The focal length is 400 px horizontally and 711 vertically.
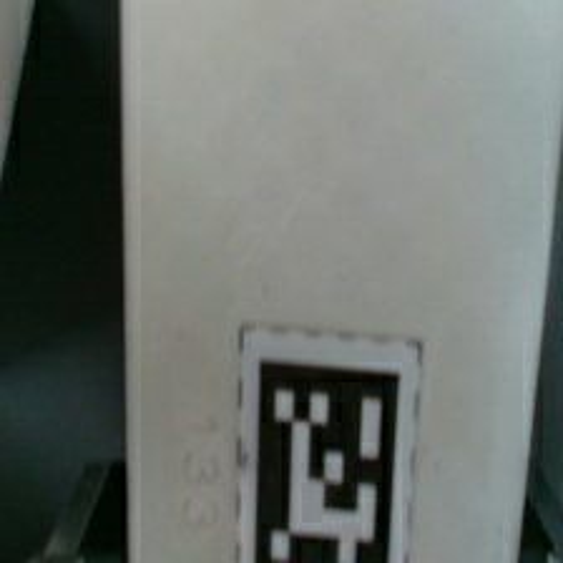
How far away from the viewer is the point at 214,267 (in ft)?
0.19

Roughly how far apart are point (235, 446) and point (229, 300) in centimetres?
1.3

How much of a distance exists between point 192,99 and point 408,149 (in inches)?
1.31

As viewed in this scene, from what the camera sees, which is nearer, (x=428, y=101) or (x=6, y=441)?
(x=428, y=101)

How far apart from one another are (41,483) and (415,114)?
0.11 meters

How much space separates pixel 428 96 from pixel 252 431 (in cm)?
4.1

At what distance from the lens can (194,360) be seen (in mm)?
59

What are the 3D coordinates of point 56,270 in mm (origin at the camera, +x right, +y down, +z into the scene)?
(-61, -1, 105)

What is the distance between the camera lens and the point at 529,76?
65 millimetres

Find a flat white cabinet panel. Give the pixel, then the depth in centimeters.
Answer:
[302,202], 5.7 centimeters

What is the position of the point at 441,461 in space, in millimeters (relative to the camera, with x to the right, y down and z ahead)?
(24, 16, 61)

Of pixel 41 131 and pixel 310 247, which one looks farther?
pixel 41 131

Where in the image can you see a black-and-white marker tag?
[327, 448]

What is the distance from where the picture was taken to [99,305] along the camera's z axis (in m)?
0.11

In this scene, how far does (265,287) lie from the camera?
0.06m

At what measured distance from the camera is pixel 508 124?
0.212ft

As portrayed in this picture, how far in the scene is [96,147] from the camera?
103mm

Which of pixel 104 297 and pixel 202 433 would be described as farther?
pixel 104 297

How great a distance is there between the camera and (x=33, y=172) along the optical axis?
0.337ft
